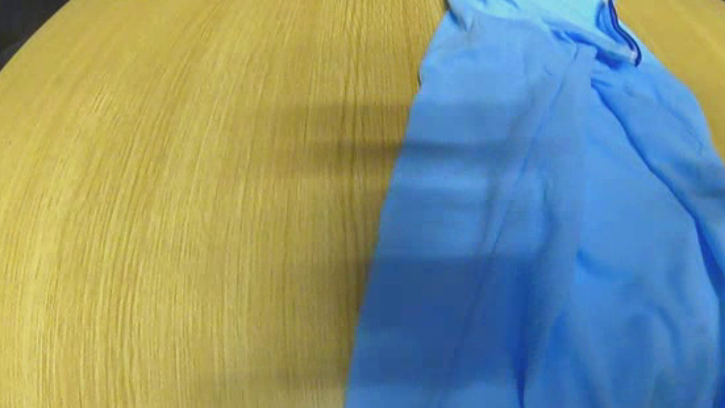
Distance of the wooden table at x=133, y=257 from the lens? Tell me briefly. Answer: Roughly 8.2 in.
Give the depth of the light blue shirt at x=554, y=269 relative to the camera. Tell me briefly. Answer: Approximately 7.3 in.
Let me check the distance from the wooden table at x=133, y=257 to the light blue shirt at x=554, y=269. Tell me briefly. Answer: Roughly 8.7 in.
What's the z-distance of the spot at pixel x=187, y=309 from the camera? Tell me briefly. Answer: That's 7.6 in.
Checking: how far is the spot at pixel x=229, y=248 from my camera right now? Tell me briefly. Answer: Around 8.3 in.
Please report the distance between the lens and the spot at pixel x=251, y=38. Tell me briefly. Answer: I'd estimate 12.2 in.
